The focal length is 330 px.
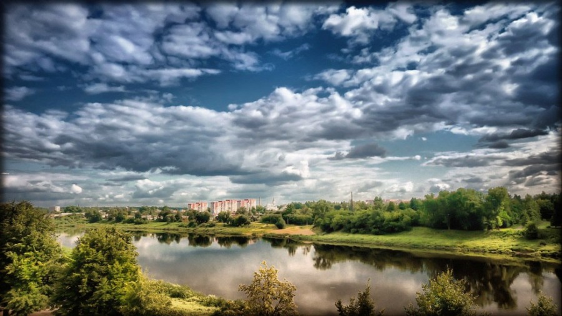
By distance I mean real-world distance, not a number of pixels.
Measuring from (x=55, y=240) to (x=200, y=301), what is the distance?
11.8 m

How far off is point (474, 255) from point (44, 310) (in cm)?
5209

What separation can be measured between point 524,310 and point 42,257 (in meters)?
35.4

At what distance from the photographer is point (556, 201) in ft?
136

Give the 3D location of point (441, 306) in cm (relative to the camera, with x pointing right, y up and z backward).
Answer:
(695, -645, -1415)

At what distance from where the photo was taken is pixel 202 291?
3231cm

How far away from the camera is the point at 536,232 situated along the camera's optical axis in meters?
49.8

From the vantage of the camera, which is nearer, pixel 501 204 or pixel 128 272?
pixel 128 272

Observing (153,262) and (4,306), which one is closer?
(4,306)

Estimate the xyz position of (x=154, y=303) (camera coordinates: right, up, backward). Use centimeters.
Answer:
(-665, -766, -1723)

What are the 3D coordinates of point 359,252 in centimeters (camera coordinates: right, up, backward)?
(1367, -1643, -5669)

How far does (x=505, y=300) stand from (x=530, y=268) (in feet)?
49.2

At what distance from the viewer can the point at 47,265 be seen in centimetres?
2150

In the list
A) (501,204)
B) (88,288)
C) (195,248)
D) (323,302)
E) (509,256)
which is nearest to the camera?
(88,288)

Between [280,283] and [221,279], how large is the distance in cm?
2497

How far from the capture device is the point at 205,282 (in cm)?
3647

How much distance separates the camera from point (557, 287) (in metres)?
31.6

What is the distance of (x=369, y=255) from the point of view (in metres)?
52.8

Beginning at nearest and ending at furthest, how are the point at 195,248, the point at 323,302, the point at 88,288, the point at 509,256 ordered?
the point at 88,288, the point at 323,302, the point at 509,256, the point at 195,248

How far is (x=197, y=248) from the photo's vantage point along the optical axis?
6819cm

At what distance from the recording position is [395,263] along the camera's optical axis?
1793 inches

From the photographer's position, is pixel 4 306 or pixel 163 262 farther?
pixel 163 262

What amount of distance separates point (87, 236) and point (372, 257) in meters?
42.4
